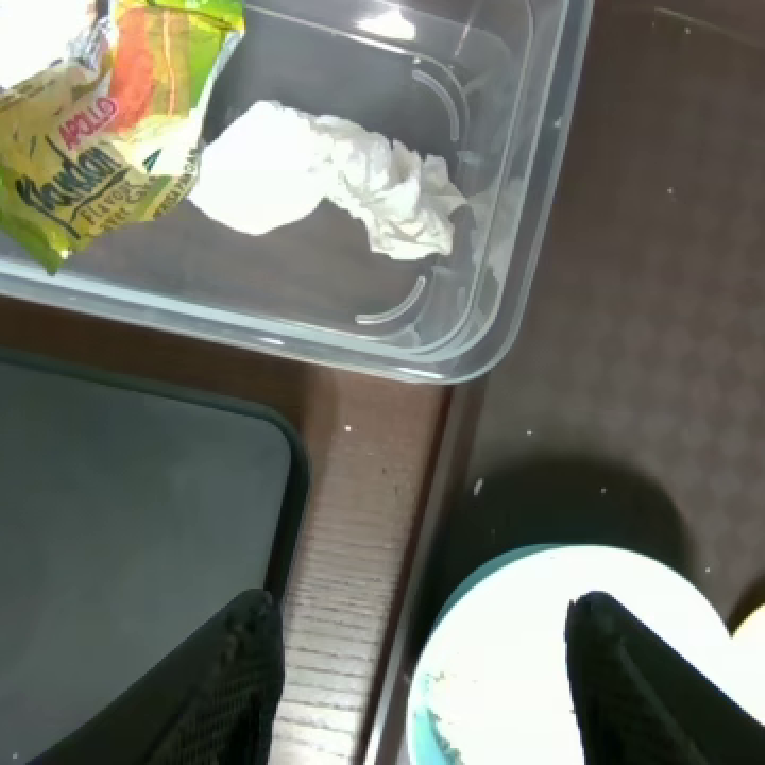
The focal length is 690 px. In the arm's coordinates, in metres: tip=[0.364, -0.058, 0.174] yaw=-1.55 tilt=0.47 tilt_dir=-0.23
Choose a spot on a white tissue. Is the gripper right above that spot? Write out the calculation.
White tissue: at (285, 160)
Where the gripper would land: (361, 465)
Error right in the picture ≈ -0.029 m
Error up in the picture ≈ 0.111 m
Picture right, in the arm's axes = (cos(yaw), sin(yaw)) = (cos(-1.55), sin(-1.55)) = (0.021, -1.000)
Picture up, in the arm's axes = (-sin(yaw), cos(yaw)) = (1.000, 0.021)
Move = error right × picture right + error up × picture up = -0.029 × (0.021, -1.000) + 0.111 × (1.000, 0.021) = (0.110, 0.031) m
Target = tip + move = (0.364, -0.058) + (0.110, 0.031) = (0.474, -0.027) m
Length of the move = √(0.110² + 0.031²) = 0.114 m
Lined up (within 0.02 m)? 0.114 ≥ 0.02, so no
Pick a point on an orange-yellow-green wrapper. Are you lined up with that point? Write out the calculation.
Orange-yellow-green wrapper: at (69, 158)
Where the gripper would land: (361, 465)
Error right in the picture ≈ -0.093 m
Error up in the picture ≈ 0.101 m
Picture right, in the arm's axes = (cos(yaw), sin(yaw)) = (cos(-1.55), sin(-1.55)) = (0.021, -1.000)
Picture up, in the arm's axes = (-sin(yaw), cos(yaw)) = (1.000, 0.021)
Move = error right × picture right + error up × picture up = -0.093 × (0.021, -1.000) + 0.101 × (1.000, 0.021) = (0.099, 0.095) m
Target = tip + move = (0.364, -0.058) + (0.099, 0.095) = (0.463, 0.037) m
Length of the move = √(0.099² + 0.095²) = 0.137 m
Lined up (within 0.02 m)? 0.137 ≥ 0.02, so no
